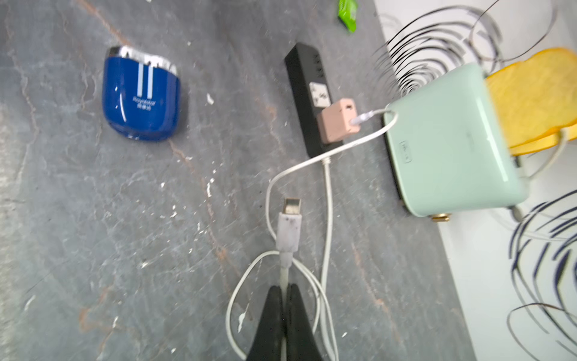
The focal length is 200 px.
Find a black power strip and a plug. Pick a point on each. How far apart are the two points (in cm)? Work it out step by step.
Black power strip: pixel (311, 94), depth ≈ 28.7 cm
Plug: pixel (335, 117), depth ≈ 25.0 cm
Difference in the image plane ≈ 4.8 cm
Depth difference = 28.7 − 25.0 = 3.7 cm
Distance = √(difference in the image plane² + depth difference²) = √(4.8² + 3.7²) = 6.1 cm
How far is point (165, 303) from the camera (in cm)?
16.9
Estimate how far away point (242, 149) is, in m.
0.240
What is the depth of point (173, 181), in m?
0.192
